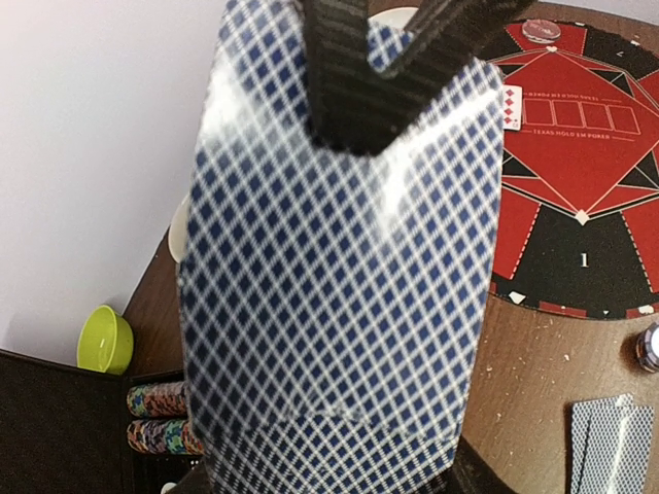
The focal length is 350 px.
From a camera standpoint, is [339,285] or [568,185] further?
[568,185]

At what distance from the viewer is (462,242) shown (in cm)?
6.4

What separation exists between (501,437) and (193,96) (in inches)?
23.13

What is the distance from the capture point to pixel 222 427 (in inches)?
2.45

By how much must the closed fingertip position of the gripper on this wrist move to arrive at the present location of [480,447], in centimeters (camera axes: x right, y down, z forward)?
(11.4, 10.2, 14.3)

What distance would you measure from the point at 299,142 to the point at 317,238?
1.7cm

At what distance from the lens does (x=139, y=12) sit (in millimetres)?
348

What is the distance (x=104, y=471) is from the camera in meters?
0.287

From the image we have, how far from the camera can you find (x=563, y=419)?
0.218 metres

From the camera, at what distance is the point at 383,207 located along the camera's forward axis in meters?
0.062

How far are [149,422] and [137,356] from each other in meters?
0.131

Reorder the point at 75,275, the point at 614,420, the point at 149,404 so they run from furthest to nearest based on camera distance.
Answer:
1. the point at 75,275
2. the point at 149,404
3. the point at 614,420

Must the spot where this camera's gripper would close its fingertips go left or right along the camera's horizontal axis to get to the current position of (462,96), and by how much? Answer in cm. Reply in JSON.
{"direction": "right", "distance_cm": 2.3}

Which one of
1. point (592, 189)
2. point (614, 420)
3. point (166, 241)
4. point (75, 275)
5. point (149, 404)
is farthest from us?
point (166, 241)

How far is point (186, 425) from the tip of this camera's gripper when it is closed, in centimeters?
27.8

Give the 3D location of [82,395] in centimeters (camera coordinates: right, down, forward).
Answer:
(-30.6, 16.6, 31.3)

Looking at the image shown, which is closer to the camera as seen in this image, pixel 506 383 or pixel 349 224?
pixel 349 224

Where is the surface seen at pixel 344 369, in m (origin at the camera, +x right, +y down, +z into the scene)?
(0.001, 0.022, 0.065)

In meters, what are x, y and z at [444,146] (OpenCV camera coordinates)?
(0.020, -0.021, 0.061)

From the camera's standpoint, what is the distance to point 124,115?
0.396 meters

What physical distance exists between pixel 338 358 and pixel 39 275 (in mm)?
506

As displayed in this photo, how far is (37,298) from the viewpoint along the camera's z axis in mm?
358

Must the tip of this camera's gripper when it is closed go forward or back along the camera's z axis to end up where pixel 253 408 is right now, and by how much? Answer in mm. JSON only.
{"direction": "back", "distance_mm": 30}

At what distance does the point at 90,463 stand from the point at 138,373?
0.148m

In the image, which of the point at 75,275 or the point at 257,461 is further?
the point at 75,275

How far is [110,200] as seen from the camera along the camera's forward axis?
0.420 meters

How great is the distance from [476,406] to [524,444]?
54 mm
